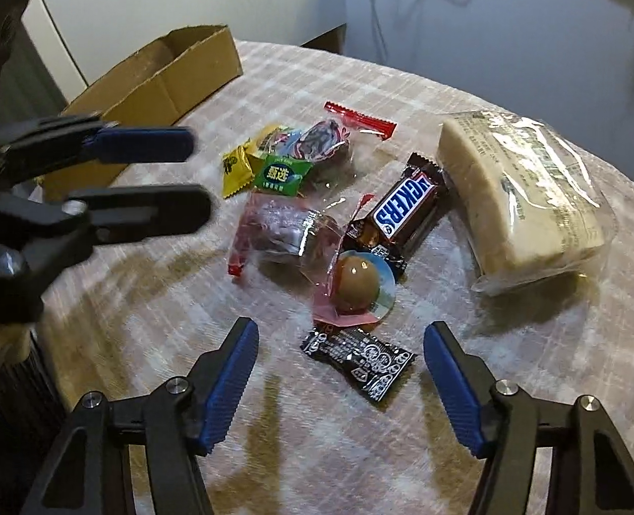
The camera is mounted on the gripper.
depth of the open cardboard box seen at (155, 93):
9.4 inches.
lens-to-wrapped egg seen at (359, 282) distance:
5.9 inches.
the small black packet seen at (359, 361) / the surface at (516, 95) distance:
26.8 inches.
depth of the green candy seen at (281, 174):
7.2 inches.
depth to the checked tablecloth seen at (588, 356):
4.6 inches.
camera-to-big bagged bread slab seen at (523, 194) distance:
4.9 inches.
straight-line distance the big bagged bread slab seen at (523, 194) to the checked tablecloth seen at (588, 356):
3.9 inches.
